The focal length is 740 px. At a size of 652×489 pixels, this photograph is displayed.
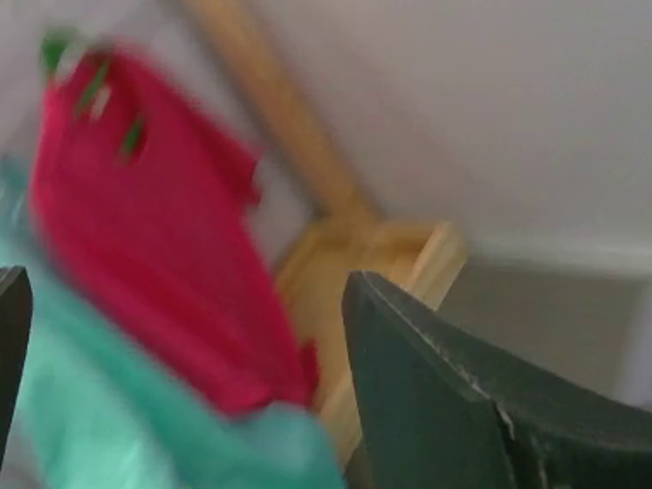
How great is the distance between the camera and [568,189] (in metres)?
0.78

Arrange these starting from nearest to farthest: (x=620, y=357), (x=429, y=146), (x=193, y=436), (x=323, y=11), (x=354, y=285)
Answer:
(x=354, y=285), (x=193, y=436), (x=620, y=357), (x=323, y=11), (x=429, y=146)

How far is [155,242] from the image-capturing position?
0.63 meters

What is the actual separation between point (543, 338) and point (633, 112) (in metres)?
0.23

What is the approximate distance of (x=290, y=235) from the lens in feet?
3.39

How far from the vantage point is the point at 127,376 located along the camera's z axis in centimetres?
49.2

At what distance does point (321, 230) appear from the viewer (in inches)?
40.35

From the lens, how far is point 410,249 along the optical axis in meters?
0.93

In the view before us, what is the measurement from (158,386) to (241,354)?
105 mm

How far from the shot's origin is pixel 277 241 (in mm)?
1018

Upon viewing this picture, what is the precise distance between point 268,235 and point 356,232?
0.415 feet

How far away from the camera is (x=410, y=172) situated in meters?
0.89

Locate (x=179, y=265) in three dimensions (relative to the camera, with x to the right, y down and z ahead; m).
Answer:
(-0.133, 0.019, 0.660)

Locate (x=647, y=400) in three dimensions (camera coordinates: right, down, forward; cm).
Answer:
(25.8, 12.6, 66.9)

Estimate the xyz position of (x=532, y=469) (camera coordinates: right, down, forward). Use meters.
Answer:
(0.018, 0.020, 0.072)

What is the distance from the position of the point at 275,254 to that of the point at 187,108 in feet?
0.86

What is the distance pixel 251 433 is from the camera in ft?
1.90

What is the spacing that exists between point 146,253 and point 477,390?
1.782 ft

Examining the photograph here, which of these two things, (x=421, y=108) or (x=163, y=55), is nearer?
(x=421, y=108)

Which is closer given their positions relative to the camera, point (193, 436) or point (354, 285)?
point (354, 285)

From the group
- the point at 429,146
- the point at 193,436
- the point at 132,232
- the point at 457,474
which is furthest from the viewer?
the point at 429,146

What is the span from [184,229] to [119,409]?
0.952ft

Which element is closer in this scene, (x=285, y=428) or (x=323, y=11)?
(x=285, y=428)
